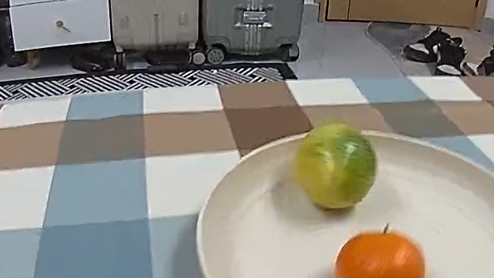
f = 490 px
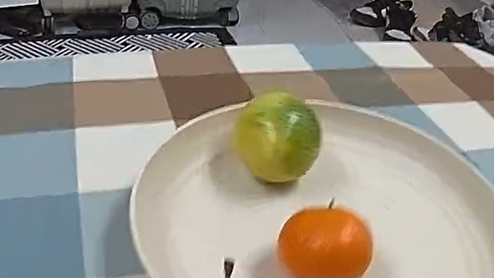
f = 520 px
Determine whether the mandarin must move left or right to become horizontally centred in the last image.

left

